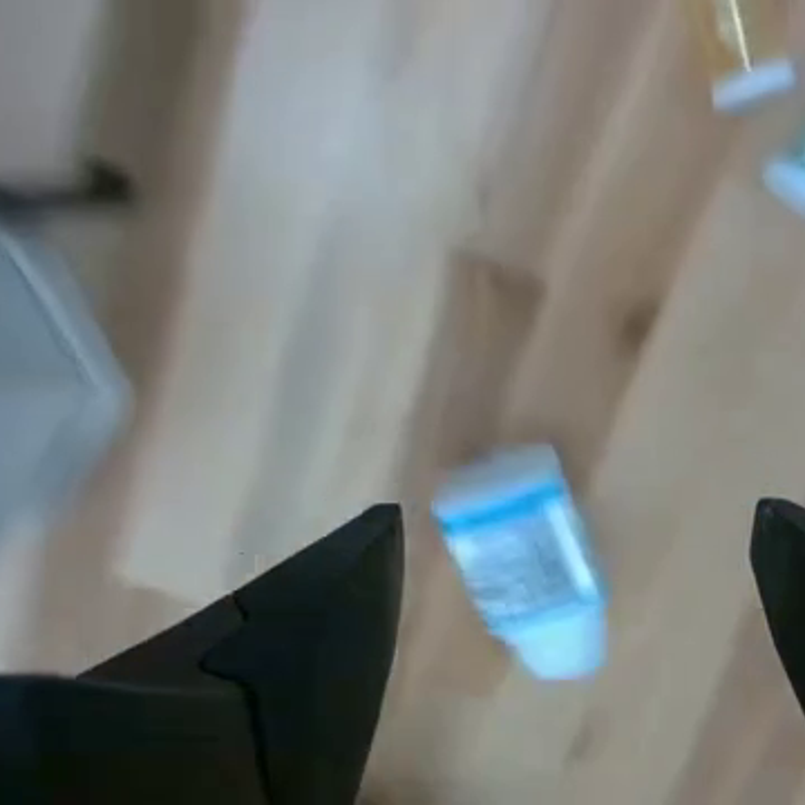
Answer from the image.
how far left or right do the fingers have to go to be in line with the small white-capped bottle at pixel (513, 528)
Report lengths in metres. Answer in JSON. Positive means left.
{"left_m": 0.010}
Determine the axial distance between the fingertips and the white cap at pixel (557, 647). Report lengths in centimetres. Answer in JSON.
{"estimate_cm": 13.6}
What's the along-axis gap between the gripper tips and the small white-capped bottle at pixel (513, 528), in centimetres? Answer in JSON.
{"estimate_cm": 13.7}
